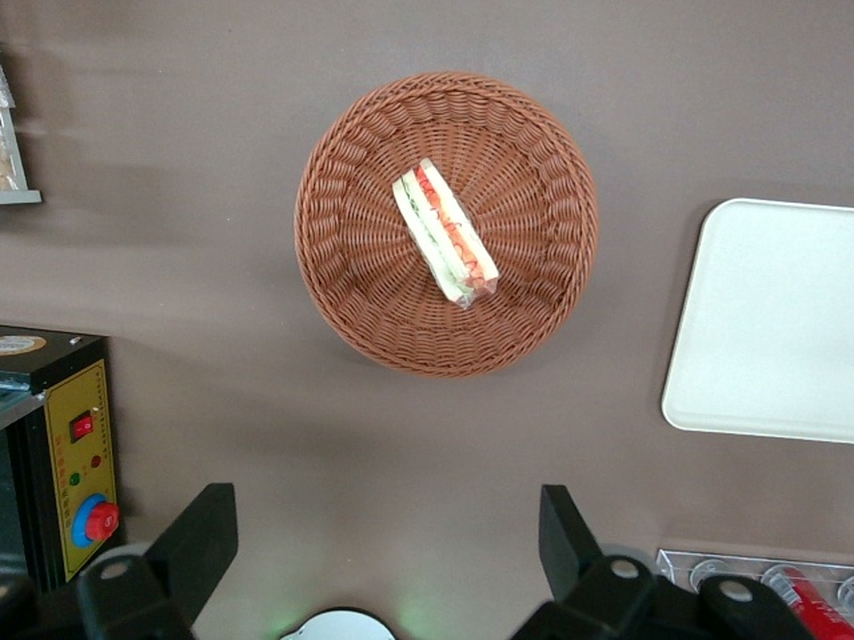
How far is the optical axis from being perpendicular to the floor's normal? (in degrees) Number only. 74
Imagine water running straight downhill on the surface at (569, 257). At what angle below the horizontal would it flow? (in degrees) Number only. 61
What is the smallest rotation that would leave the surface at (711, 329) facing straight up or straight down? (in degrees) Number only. 0
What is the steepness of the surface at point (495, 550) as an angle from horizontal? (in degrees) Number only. 0
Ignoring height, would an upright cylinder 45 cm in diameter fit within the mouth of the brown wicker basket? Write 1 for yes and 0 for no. 0
